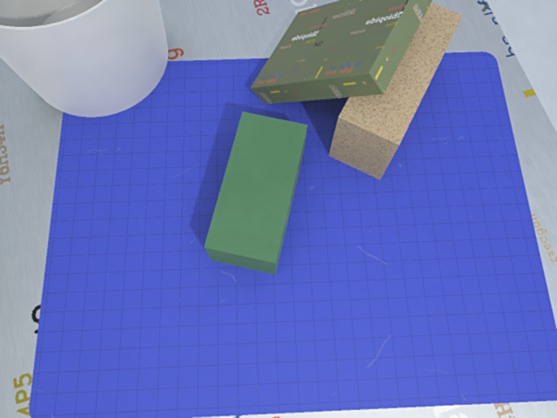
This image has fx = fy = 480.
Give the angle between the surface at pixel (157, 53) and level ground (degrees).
About 86°
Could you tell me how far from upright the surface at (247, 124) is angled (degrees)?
About 90°
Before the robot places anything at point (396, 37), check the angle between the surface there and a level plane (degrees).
About 47°
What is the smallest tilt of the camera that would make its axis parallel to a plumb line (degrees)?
About 19°
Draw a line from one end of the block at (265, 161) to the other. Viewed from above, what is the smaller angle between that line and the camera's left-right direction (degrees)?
About 77°
